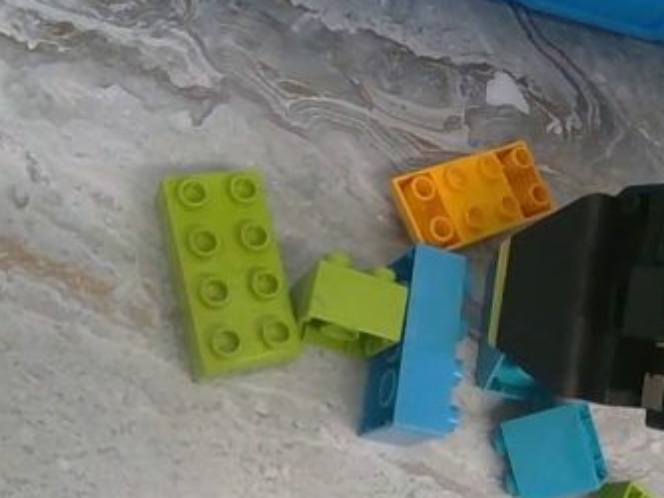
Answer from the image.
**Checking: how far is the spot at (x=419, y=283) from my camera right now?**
26.0 cm.

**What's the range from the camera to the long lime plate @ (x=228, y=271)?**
25.3 cm.

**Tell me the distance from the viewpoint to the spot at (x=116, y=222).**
26.7 cm.

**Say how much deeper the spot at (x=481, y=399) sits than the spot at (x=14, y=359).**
4.5 cm.

